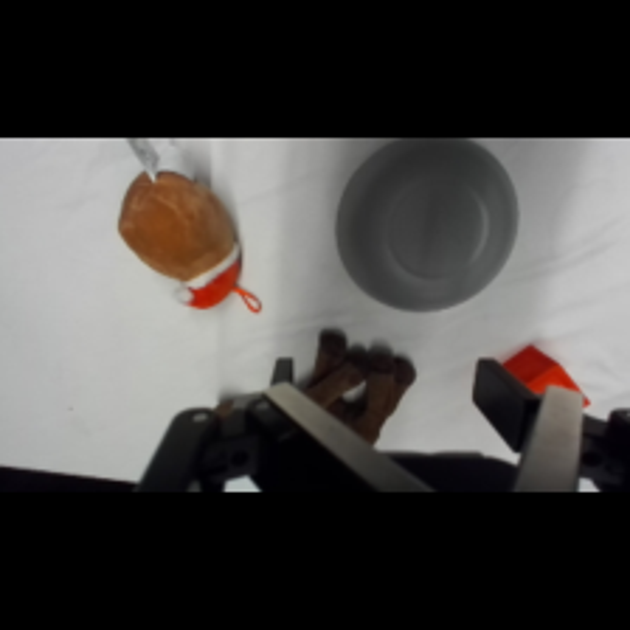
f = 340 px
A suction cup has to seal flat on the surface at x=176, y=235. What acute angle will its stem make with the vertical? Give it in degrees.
15

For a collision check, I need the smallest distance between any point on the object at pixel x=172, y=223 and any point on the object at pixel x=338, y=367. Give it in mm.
75

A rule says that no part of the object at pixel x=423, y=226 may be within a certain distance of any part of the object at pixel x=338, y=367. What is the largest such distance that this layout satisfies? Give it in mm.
62

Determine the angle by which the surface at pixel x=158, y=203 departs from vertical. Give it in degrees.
76

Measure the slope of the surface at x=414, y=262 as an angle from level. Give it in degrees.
5

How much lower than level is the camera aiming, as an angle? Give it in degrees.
74

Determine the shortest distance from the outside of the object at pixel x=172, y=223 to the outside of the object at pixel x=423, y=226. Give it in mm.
96

